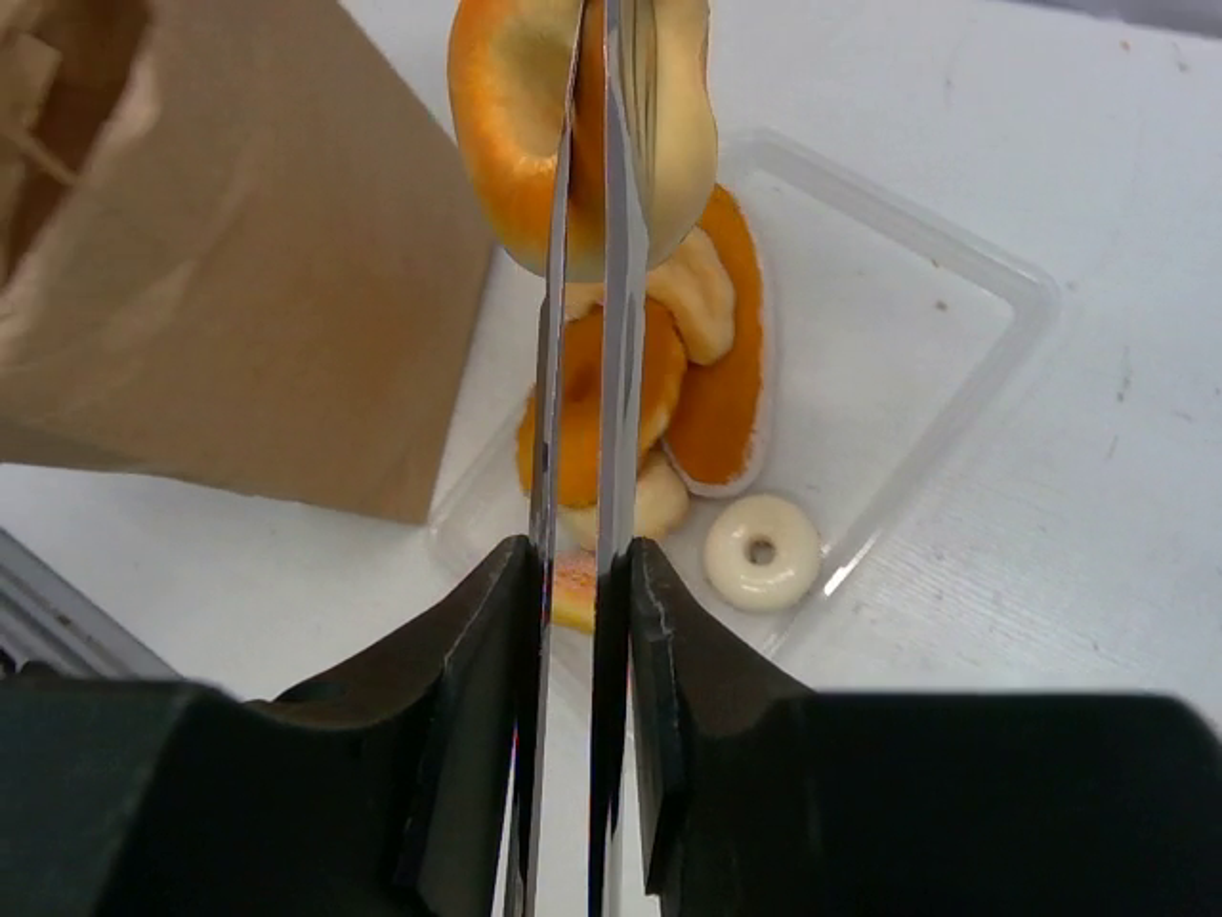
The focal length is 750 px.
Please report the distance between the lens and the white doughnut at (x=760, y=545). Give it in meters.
0.45 m
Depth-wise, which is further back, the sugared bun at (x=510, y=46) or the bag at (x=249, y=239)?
the bag
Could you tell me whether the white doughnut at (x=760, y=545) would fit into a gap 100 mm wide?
yes
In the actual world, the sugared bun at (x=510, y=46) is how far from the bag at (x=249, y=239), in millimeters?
208 mm
